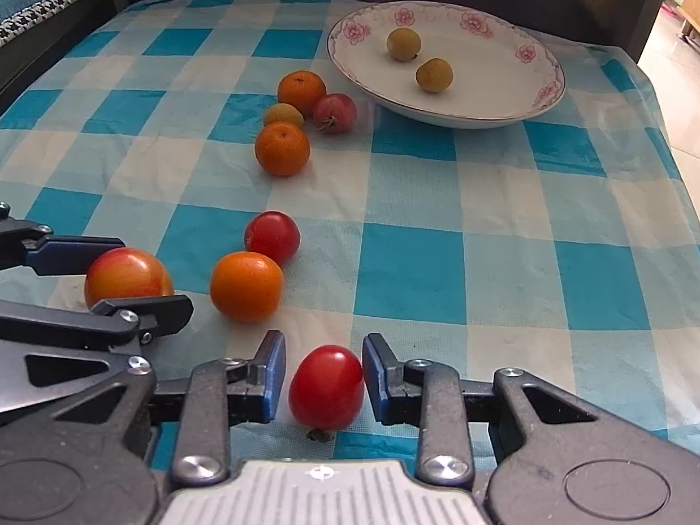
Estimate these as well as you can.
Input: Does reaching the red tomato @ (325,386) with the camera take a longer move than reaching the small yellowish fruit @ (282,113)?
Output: no
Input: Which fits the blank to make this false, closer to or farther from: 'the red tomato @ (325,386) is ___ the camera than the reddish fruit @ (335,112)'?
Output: farther from
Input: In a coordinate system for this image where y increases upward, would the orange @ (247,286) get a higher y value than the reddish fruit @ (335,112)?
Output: no
